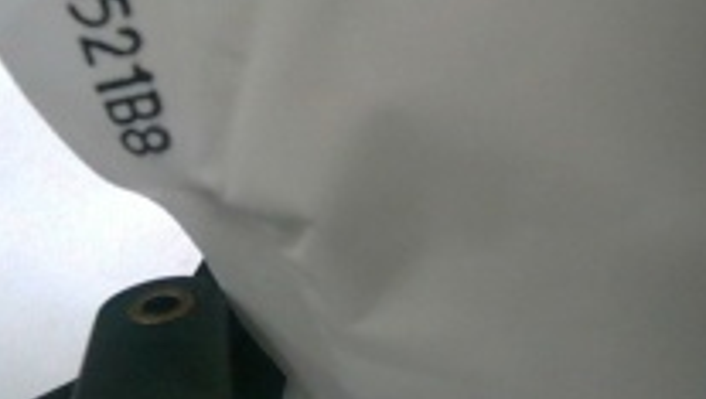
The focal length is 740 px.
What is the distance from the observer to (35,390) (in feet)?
0.657

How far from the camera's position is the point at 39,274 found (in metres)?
0.228

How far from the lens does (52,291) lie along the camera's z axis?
22.3 cm

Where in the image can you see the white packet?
(608,66)

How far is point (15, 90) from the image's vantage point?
0.992ft

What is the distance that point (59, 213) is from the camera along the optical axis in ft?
0.807

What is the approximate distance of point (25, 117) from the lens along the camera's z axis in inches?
11.30
